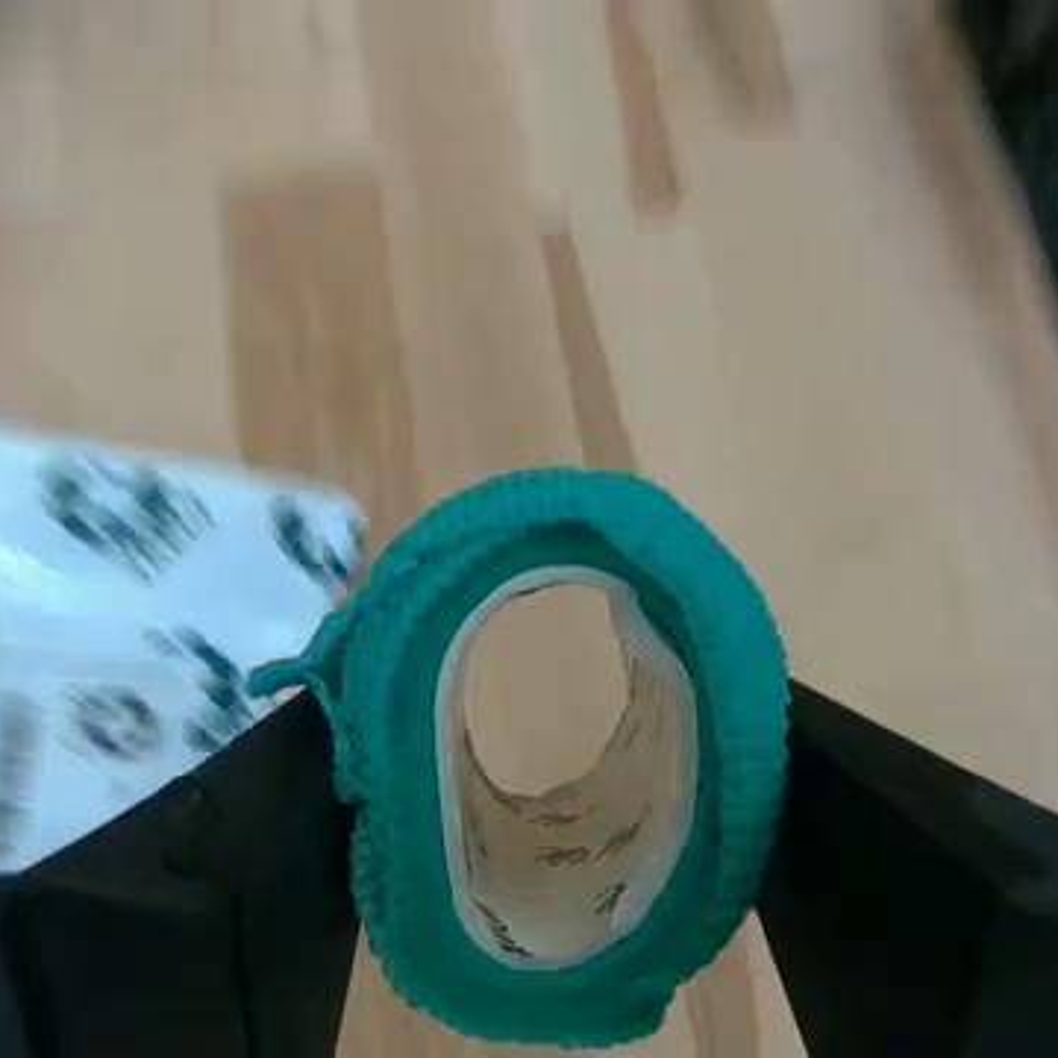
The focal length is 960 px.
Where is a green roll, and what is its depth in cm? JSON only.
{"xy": [553, 900], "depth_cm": 8.6}
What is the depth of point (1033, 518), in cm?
25.2
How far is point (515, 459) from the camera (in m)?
0.253
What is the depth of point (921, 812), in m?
0.069
